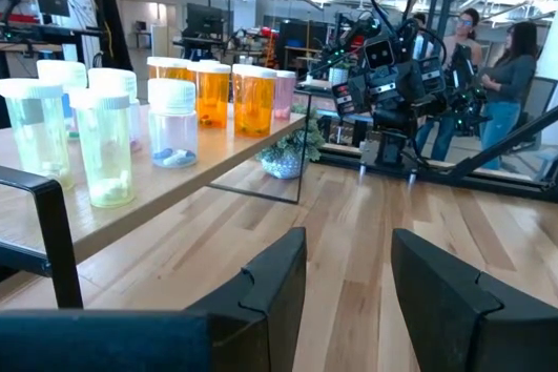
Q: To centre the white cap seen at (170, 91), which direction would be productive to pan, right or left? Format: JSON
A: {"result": "left"}
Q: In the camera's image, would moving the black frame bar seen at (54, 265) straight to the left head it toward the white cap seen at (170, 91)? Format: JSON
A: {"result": "no"}
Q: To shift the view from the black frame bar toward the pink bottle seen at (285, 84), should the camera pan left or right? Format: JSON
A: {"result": "right"}
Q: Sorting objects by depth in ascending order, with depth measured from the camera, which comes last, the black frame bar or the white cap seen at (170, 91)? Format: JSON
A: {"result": "the white cap"}
